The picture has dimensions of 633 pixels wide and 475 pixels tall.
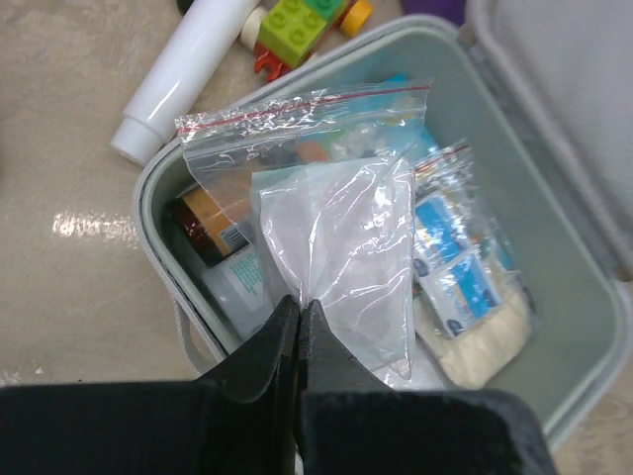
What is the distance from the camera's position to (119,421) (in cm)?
3.1

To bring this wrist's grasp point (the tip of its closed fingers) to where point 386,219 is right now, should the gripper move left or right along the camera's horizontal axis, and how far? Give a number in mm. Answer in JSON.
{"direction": "right", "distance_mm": 33}

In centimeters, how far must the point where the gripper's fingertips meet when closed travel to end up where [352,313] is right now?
2.0

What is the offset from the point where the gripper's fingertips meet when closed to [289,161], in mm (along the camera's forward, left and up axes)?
(5, 5, 56)

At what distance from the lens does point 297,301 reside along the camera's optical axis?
0.137 metres

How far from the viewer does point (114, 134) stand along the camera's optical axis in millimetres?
250

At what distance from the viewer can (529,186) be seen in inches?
9.98

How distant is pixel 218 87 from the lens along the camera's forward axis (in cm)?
27.3

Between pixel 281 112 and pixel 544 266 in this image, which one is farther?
pixel 544 266

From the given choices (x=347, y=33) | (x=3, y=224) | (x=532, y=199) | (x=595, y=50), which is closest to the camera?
(x=595, y=50)

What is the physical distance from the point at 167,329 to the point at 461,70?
0.246m

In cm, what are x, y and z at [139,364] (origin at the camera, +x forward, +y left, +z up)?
(23.8, 11.4, -7.7)

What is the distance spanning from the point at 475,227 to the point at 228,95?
20.1cm

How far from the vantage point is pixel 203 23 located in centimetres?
24.1

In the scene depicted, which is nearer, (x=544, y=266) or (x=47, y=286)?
(x=47, y=286)

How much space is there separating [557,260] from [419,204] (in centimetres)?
10.1

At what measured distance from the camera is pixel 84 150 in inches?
9.60

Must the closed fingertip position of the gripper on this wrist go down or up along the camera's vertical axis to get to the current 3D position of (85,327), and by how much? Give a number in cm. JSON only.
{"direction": "down", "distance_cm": 2.8}

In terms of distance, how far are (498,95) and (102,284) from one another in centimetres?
27.1

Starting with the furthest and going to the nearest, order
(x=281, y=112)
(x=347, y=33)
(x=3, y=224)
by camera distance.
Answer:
(x=347, y=33), (x=3, y=224), (x=281, y=112)

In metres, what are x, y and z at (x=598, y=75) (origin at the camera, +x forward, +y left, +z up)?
(0.203, -0.147, 0.088)

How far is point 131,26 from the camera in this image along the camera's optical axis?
0.261 metres

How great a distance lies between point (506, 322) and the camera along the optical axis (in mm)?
280

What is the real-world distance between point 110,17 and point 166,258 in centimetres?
19.0

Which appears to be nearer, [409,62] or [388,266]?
[388,266]

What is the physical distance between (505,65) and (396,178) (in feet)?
0.422

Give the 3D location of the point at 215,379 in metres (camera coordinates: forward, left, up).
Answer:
(0.074, 0.021, -0.027)
